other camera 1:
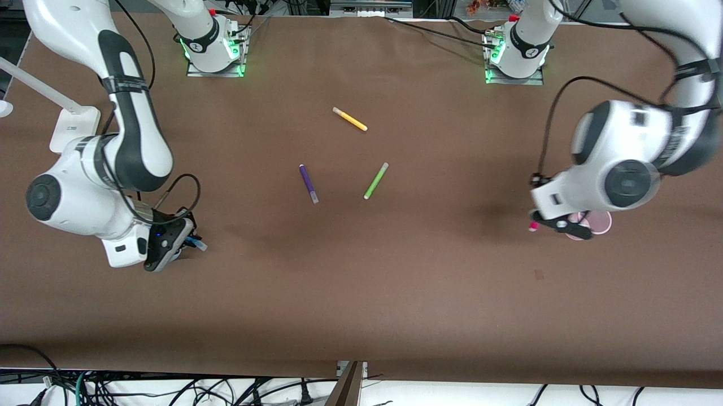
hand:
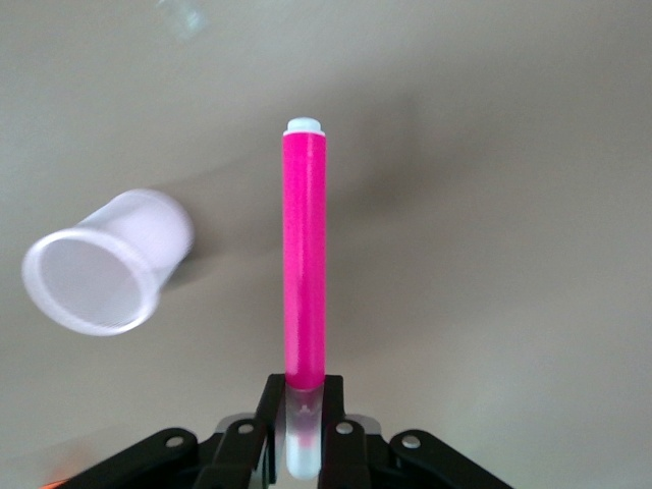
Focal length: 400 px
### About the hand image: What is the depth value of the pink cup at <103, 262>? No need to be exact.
Estimated at 36cm.

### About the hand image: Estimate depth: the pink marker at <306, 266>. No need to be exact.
The depth is 13cm.

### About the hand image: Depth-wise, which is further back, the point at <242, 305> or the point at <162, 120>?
The point at <242, 305> lies farther out.

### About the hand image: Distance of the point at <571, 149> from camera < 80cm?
Yes.

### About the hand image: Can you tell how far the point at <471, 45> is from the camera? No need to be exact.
29cm.

